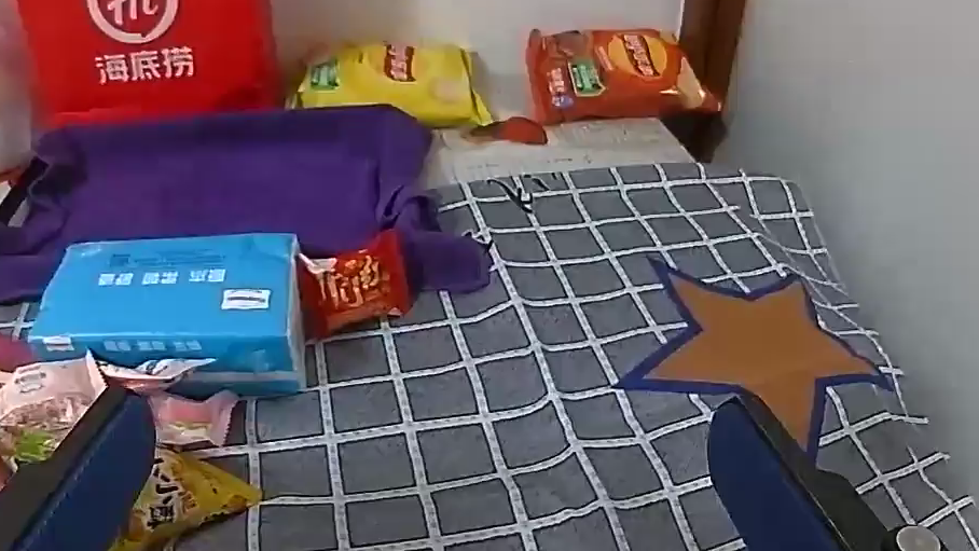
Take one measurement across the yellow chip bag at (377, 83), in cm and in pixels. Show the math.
Real span ~ 16.4 cm
Edges: (301, 81), (473, 87)
Apparent span = sqrt((473 - 301)**2 + (87 - 81)**2) = 172 px
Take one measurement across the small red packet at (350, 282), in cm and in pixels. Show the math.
Real span ~ 4.3 cm
Edges: (342, 253), (362, 320)
Apparent span = sqrt((362 - 342)**2 + (320 - 253)**2) = 70 px
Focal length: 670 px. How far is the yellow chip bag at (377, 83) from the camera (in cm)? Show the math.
Depth = focal length * real span / apparent span = 670 * 16.4 / 172 = 63.9 cm
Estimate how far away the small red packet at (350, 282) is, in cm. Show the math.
Depth = focal length * real span / apparent span = 670 * 4.3 / 70 = 41.2 cm
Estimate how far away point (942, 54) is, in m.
0.377
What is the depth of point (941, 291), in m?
0.396
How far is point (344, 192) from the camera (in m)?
0.526
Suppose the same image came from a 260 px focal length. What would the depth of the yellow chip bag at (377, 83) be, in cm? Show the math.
Depth = focal length * real span / apparent span = 260 * 16.4 / 172 = 24.8 cm
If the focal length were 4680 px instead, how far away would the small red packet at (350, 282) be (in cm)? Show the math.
Depth = focal length * real span / apparent span = 4680 * 4.3 / 70 = 287.5 cm
